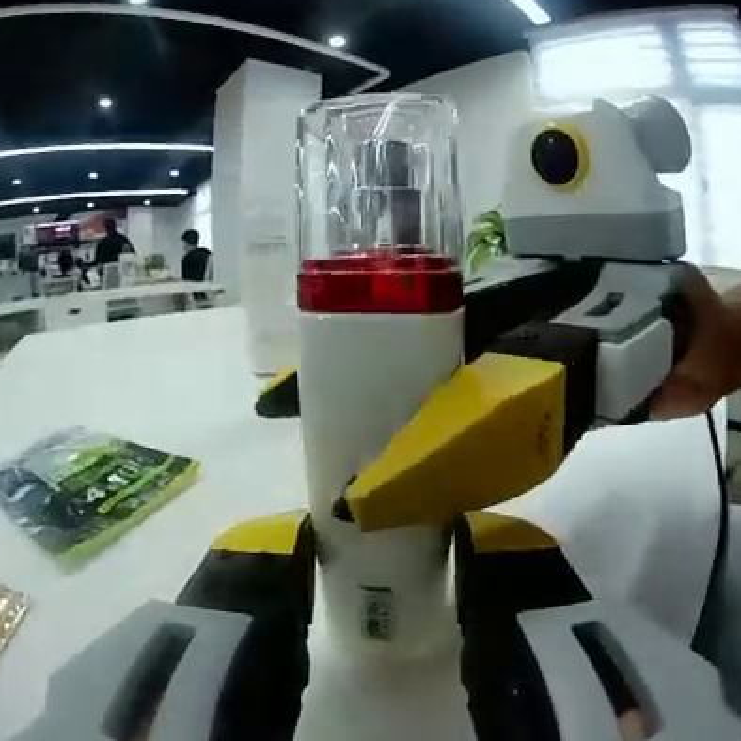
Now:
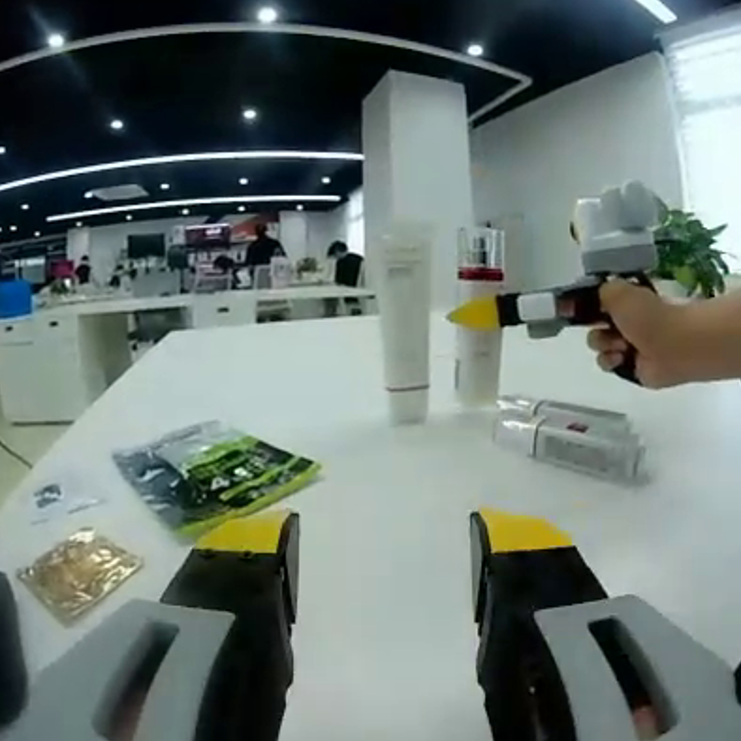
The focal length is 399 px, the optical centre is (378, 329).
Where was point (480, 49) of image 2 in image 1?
[342, 41]
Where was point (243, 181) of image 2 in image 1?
[93, 175]
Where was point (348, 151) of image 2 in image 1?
[199, 142]
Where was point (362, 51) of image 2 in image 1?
[223, 39]
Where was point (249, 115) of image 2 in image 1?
[106, 104]
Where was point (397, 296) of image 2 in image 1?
[262, 280]
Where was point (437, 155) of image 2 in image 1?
[288, 145]
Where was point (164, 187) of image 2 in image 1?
[16, 182]
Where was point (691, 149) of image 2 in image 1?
hidden
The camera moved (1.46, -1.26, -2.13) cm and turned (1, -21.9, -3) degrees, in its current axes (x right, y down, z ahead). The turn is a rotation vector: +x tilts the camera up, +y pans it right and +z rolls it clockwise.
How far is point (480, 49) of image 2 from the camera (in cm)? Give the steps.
In image 1: (342, 41)
Lens distortion: too large to triangulate
Depth ≈ 247.6 cm
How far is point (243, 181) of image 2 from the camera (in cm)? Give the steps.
In image 1: (93, 175)
Lens distortion: too large to triangulate
Depth ≈ 533.1 cm
